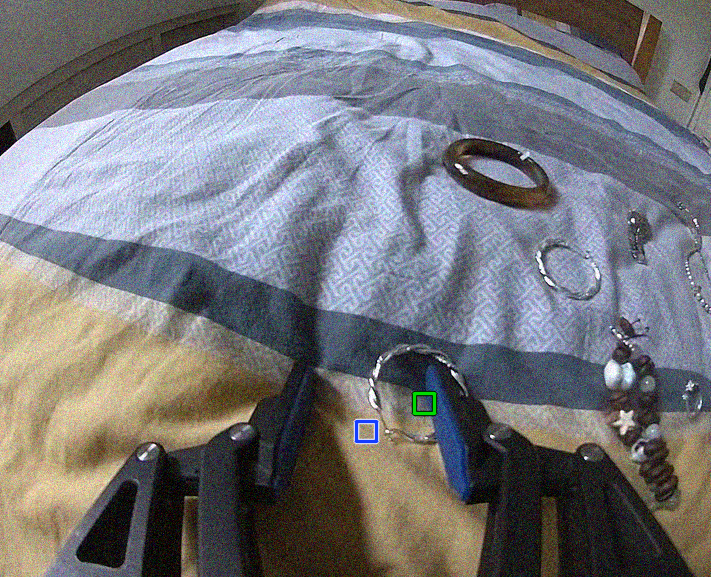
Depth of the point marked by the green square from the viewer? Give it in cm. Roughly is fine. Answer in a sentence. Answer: It's 10 centimetres away.
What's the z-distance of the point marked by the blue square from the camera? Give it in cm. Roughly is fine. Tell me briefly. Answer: Estimated at 9 centimetres.
